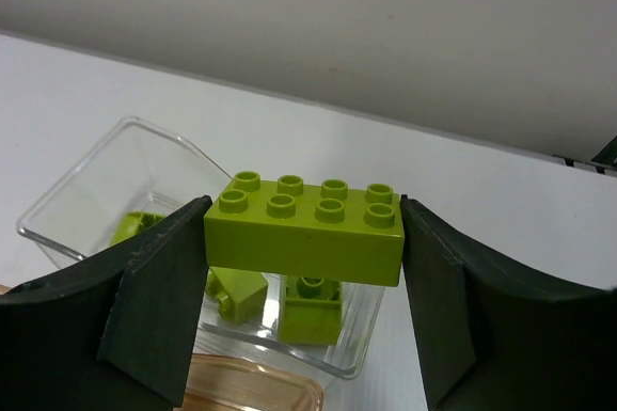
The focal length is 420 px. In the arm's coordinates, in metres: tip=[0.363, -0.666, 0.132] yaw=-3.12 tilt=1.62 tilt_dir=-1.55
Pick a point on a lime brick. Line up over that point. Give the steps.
Lime brick: at (304, 227)
Going straight down, the gripper lands at: (305, 210)
Offset right in the picture ≈ 0.000 m
Offset up in the picture ≈ -0.016 m
Picture right, in the arm's axes = (cos(yaw), sin(yaw)) = (cos(-3.12), sin(-3.12)) = (-1.000, -0.022)
Picture up, in the arm's axes = (-sin(yaw), cos(yaw)) = (0.022, -1.000)
Move = offset right × picture right + offset up × picture up = 0.000 × (-1.000, -0.022) + (-0.016) × (0.022, -1.000) = (0.000, 0.016) m
Target = tip + move = (0.363, -0.666) + (0.000, 0.016) = (0.363, -0.650) m
Length of the move = √(0.000² + 0.016²) = 0.016 m
Lined up before moving (within 0.02 m)? 0.016 < 0.02, so yes
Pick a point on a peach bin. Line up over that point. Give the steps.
Peach bin: at (262, 389)
Going straight down, the gripper lands at: (305, 210)
Offset right in the picture ≈ -0.011 m
Offset up in the picture ≈ -0.039 m
Picture right, in the arm's axes = (cos(yaw), sin(yaw)) = (cos(-3.12), sin(-3.12)) = (-1.000, -0.022)
Picture up, in the arm's axes = (-sin(yaw), cos(yaw)) = (0.022, -1.000)
Move = offset right × picture right + offset up × picture up = -0.011 × (-1.000, -0.022) + (-0.039) × (0.022, -1.000) = (0.010, 0.039) m
Target = tip + move = (0.363, -0.666) + (0.010, 0.039) = (0.373, -0.627) m
Length of the move = √(0.010² + 0.039²) = 0.040 m
Lined up before moving (within 0.02 m)? 0.040 ≥ 0.02, so no
